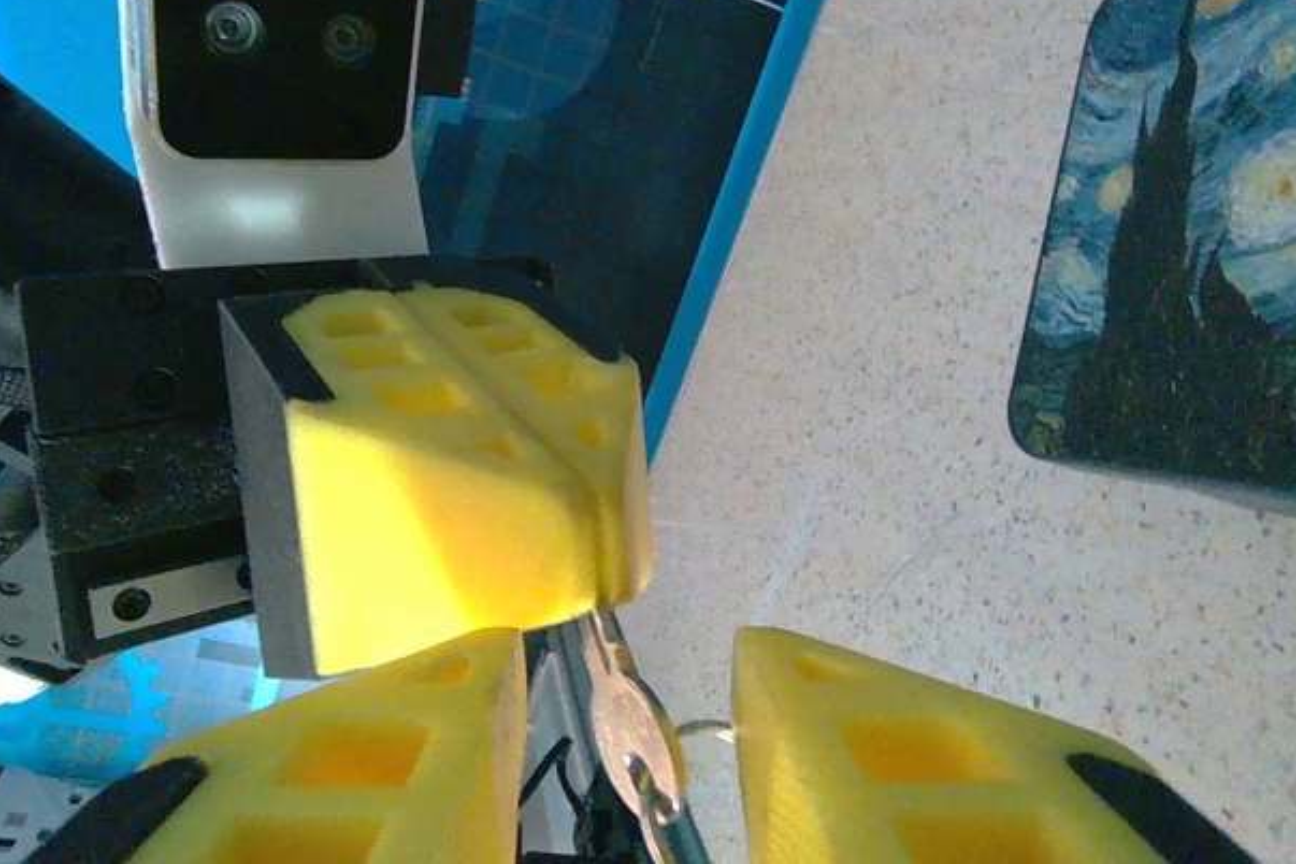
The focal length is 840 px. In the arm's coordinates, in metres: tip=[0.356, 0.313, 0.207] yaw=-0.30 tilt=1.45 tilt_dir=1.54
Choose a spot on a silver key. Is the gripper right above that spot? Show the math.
Silver key: pixel (637, 731)
Where the gripper would land: (628, 669)
Gap right in the picture ≈ -0.004 m
Gap up in the picture ≈ -0.005 m
Picture right, in the arm's axes = (cos(yaw), sin(yaw)) = (cos(-0.30), sin(-0.30)) = (0.955, -0.296)
Picture up, in the arm's axes = (-sin(yaw), cos(yaw)) = (0.296, 0.955)
Move = gap right · picture right + gap up · picture up = -0.004 · (0.955, -0.296) + (-0.005) · (0.296, 0.955) = (-0.005, -0.004) m
New position = tip + move = (0.356, 0.313) + (-0.005, -0.004) = (0.351, 0.309) m
Distance to move = √((-0.005)² + (-0.004)²) = 0.006 m
Lined up (within 0.02 m)? 0.006 < 0.02, so yes
